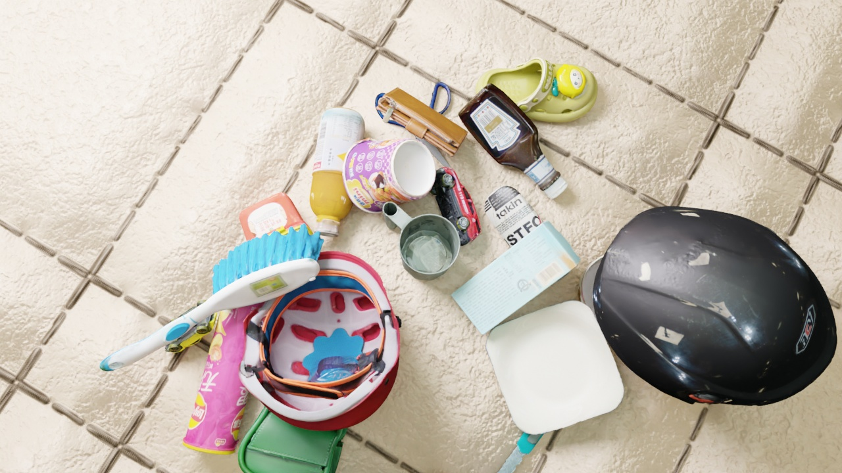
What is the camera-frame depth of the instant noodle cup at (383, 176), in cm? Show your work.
Opposite edges: (343, 175), (435, 175)
Physical span across the line of sight ≈ 13.2 cm
Apparent span = 435 − 343 = 92 px
Focal length ≈ 600 px
Depth = focal length × physical span ÷ apparent span = 600 × 13.2 ÷ 92 = 86.1 cm
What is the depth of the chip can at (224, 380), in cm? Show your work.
Opposite edges: (245, 307), (207, 453)
Physical span across the line of sight ≈ 21.1 cm
Apparent span = √((245 − 207)² + (453 − 307)²) = 151 px
Depth = focal length × physical span ÷ apparent span = 600 × 21.1 ÷ 151 = 83.8 cm
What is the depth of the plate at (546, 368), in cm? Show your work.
Opposite edges: (536, 310), (576, 423)
Physical span across the line of sight ≈ 17.1 cm
Apparent span = √((576 − 536)² + (423 − 310)²) = 120 px
Depth = focal length × physical span ÷ apparent span = 600 × 17.1 ÷ 120 = 85.5 cm
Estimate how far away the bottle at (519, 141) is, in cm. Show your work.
Opposite edges: (473, 98), (563, 192)
Physical span across the line of sight ≈ 19.7 cm
Apparent span = √((563 − 473)² + (192 − 98)²) = 130 px
Depth = focal length × physical span ÷ apparent span = 600 × 19.7 ÷ 130 = 90.9 cm
